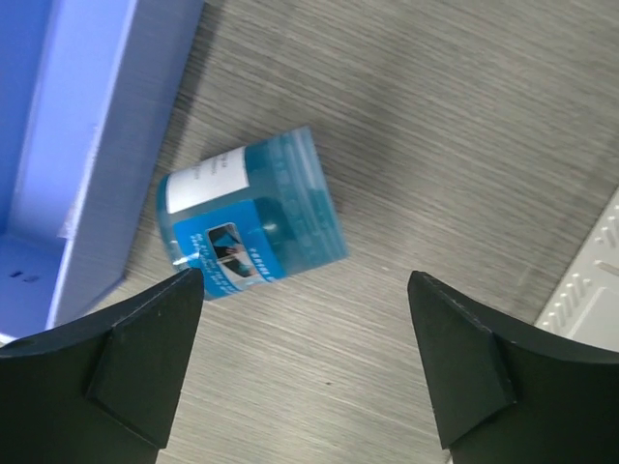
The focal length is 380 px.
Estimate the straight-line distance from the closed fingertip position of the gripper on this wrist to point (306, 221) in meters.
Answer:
0.022

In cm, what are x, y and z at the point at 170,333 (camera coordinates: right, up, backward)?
(-4.3, -3.1, -11.6)

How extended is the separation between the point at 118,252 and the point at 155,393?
11.8 cm

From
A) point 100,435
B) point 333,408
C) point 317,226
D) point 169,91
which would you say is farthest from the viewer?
point 333,408

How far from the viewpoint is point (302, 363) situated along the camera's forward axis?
9.28 inches

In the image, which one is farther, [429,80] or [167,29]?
[429,80]

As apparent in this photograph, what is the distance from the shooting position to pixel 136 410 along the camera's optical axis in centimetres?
9.4

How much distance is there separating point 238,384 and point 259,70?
7.40 inches

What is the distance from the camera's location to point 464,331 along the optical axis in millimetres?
95

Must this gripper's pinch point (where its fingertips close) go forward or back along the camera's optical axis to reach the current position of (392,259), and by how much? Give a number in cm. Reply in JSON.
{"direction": "forward", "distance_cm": 6.8}

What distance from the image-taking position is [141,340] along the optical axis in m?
0.096

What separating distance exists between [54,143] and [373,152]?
0.568 feet

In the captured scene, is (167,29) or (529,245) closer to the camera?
(167,29)

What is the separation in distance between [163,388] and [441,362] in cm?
8.2

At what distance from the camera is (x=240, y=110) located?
20.1cm

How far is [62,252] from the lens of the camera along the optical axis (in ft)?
0.718

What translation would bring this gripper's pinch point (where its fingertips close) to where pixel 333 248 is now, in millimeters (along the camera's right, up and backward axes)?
(12, 11, -11)

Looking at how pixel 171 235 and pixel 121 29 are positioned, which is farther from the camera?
pixel 121 29

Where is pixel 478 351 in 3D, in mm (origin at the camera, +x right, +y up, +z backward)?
(39, -28, -87)

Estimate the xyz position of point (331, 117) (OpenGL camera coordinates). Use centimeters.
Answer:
(1.1, 6.0, -20.0)

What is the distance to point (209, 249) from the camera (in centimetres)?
15.2

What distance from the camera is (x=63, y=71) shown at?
0.640ft

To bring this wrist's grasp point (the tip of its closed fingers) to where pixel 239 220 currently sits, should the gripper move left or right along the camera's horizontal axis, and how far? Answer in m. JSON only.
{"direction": "left", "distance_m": 0.025}

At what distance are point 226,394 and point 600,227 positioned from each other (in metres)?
0.241

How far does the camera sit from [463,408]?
3.77 inches

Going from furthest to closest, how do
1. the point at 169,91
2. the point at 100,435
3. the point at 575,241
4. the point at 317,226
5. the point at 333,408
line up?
the point at 333,408 > the point at 575,241 > the point at 169,91 > the point at 317,226 > the point at 100,435

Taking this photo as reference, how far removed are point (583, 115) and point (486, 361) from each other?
0.581 feet
